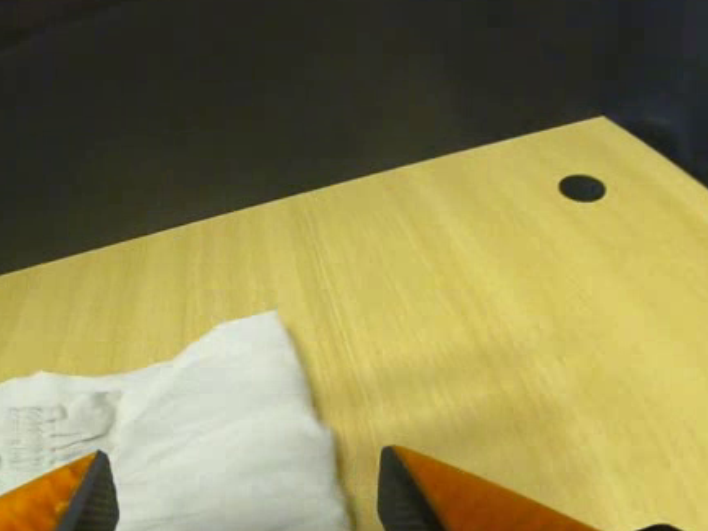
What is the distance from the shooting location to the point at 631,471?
0.987ft

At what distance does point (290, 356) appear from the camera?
36.9cm

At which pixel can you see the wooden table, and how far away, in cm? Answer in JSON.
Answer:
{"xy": [569, 355], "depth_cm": 38.9}

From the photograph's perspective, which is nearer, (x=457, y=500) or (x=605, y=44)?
(x=457, y=500)

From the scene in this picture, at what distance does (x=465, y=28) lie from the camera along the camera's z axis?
0.492 m

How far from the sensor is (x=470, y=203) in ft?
1.821

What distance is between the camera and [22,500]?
0.102m

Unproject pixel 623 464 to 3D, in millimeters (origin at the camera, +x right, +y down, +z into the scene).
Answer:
(196, 154, 307)

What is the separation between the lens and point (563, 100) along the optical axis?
59.4 centimetres

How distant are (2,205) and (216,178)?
27.6 centimetres

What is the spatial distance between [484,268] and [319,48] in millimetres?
288

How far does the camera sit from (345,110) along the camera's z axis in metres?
0.548

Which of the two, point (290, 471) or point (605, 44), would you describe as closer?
point (290, 471)

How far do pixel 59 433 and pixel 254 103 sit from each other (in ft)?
1.333

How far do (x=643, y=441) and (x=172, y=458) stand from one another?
32.8 cm

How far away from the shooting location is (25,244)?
1.946 ft

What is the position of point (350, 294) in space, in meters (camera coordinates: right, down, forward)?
(-0.002, 0.031, 0.491)

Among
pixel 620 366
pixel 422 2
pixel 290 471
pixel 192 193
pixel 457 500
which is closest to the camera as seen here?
pixel 457 500
